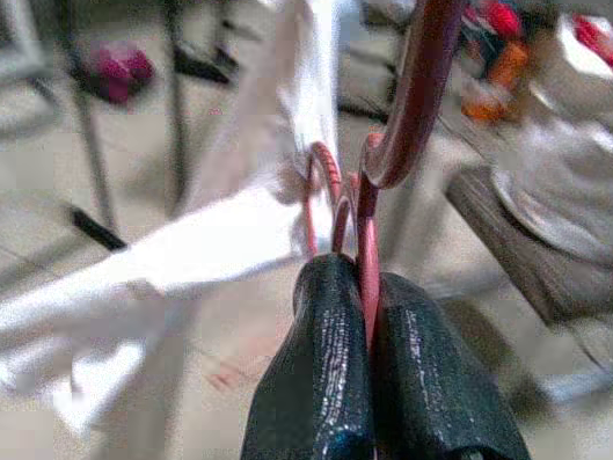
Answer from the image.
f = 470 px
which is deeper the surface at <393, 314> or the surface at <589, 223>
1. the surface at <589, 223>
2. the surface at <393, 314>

1

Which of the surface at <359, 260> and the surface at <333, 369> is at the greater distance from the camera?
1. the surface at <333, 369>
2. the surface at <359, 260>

2

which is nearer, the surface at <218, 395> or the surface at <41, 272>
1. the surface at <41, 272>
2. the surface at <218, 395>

2

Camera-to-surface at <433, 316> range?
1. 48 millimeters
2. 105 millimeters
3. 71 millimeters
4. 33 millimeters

3

